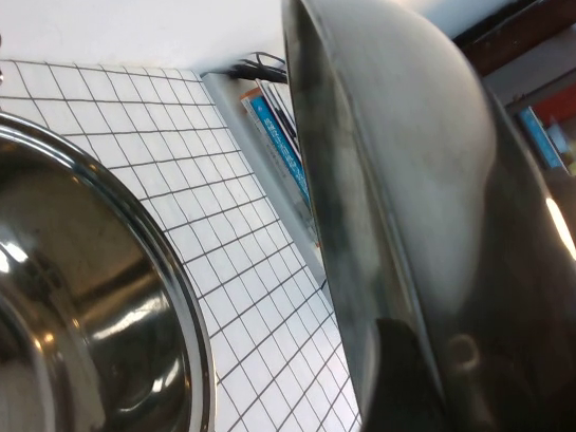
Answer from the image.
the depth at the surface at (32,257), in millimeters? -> 414 mm
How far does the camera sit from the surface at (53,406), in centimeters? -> 41.6 cm
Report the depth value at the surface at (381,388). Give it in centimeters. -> 8.7 cm
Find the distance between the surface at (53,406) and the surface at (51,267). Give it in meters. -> 0.090 m
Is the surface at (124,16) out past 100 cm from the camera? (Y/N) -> N
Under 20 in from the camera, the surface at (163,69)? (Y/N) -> N
